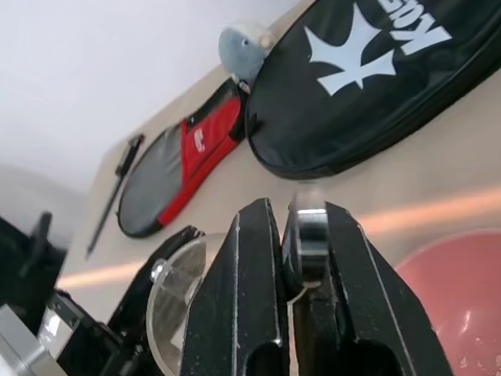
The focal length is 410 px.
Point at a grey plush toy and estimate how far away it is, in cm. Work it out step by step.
Pixel: (244, 44)
Endpoints: (229, 73), (255, 24)
Size in the image = √((255 - 229)² + (73 - 24)²) = 55 px
True size ≈ 6.3 cm
Distance = focal length · true size / size in the image = 410 · 6.3 / 55 = 47.0 cm
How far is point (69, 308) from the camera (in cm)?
22.6
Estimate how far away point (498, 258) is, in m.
0.19
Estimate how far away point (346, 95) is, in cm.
33.2
